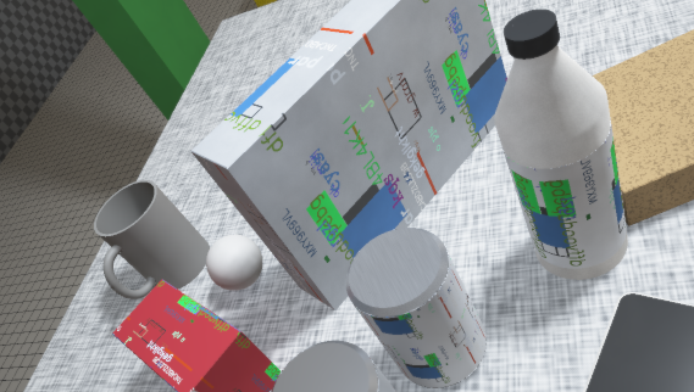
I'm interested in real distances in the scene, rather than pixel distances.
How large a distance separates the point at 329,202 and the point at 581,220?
19.5cm

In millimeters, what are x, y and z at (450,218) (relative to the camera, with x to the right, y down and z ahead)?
(97, 21, 562)

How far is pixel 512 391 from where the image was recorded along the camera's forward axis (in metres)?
0.42

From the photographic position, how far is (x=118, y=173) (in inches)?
108.13

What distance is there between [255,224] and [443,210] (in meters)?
0.18

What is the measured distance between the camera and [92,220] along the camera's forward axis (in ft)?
8.38

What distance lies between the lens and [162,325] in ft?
1.68

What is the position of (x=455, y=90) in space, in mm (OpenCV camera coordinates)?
(101, -98, 565)

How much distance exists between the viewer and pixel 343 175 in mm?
499

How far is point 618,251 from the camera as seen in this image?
1.484 ft

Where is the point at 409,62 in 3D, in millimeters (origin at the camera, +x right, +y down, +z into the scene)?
(52, -113, 513)

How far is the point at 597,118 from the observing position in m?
0.37

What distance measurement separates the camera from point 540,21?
1.150ft

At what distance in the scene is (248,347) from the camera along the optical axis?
47.9cm
